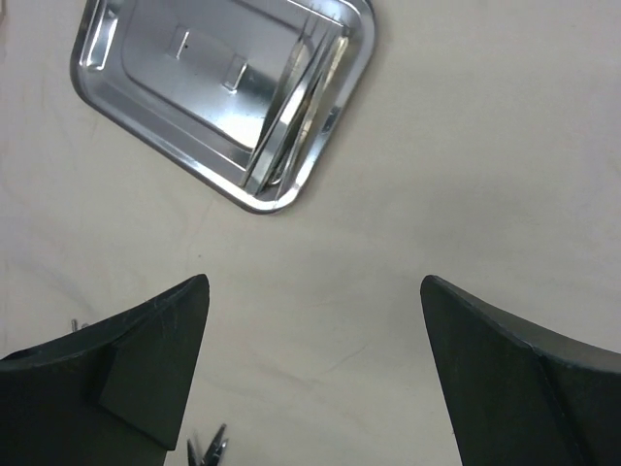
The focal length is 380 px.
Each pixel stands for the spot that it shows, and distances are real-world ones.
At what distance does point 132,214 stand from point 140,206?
12 mm

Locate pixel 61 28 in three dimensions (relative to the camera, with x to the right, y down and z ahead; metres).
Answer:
(-0.230, -0.189, 0.338)

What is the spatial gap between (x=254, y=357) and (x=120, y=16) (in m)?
0.299

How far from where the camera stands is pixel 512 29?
212 mm

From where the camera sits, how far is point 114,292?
34.9 centimetres

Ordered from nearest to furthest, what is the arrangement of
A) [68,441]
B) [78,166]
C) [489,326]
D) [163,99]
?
[68,441]
[489,326]
[163,99]
[78,166]

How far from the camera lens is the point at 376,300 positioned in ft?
0.850

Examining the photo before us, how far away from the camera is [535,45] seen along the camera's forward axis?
209 millimetres

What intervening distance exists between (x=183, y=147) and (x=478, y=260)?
23.2 centimetres

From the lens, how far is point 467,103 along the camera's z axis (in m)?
0.225

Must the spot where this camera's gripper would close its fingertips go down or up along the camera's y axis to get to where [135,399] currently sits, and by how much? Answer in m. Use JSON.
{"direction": "down", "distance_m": 0.020}

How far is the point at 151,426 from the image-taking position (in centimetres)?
9.8

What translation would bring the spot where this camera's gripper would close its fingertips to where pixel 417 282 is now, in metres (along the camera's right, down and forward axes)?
(0.066, 0.010, 0.098)

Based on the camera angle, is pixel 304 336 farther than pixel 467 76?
Yes

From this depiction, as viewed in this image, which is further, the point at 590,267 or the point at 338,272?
the point at 338,272

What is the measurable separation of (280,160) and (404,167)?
3.40 inches

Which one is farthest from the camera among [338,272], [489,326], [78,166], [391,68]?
[78,166]

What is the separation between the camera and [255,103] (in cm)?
27.4

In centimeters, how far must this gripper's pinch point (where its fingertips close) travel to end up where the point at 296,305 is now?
13.7

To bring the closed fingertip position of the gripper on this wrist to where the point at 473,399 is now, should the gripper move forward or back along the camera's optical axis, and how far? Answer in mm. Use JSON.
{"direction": "back", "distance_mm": 49}

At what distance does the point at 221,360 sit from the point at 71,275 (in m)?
0.183

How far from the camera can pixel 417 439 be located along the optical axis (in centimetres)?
25.9

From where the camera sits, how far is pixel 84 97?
33.1cm

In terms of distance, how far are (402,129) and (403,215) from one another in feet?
0.177

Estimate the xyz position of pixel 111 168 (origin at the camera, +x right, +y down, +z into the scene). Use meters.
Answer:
(-0.182, -0.062, 0.333)

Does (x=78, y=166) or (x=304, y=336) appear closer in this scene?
(x=304, y=336)

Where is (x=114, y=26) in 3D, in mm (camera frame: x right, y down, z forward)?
(-170, -177, 314)
